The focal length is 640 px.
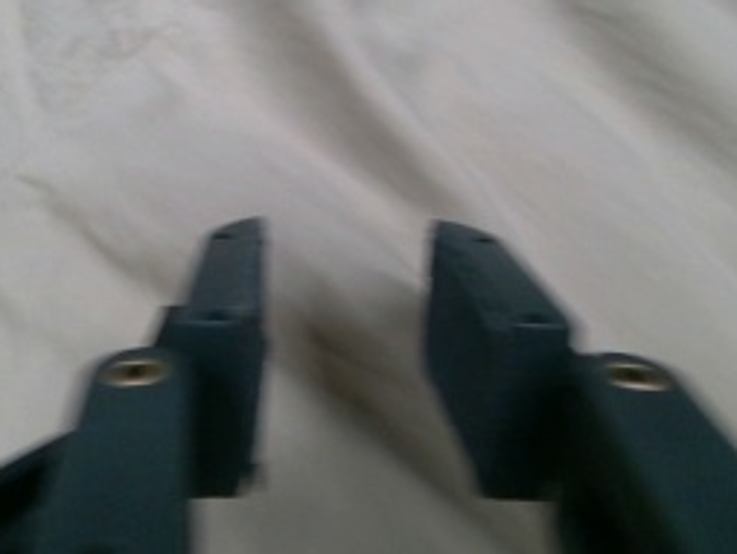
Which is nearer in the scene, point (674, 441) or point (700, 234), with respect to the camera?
point (674, 441)

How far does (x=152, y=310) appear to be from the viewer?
0.465 ft

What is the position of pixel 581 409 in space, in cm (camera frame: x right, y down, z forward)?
(2.3, 1.4, 7.3)

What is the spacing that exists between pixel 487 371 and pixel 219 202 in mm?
97

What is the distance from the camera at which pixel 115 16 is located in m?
0.181

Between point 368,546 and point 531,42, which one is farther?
point 531,42

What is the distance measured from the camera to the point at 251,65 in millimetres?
178

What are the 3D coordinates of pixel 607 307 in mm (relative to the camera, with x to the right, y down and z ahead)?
(55, 7, 154)

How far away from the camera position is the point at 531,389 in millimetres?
80

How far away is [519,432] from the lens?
3.22 inches

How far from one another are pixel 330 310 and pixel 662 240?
0.084 meters

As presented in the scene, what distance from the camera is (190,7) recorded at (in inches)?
7.33

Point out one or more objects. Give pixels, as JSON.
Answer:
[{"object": "shorts", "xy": [409, 65]}]

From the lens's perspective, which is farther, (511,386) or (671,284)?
(671,284)

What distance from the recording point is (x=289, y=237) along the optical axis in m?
0.154

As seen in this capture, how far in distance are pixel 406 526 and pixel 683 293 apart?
0.085 meters

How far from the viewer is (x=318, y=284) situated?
149 mm

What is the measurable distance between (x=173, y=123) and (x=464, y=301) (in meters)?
0.111
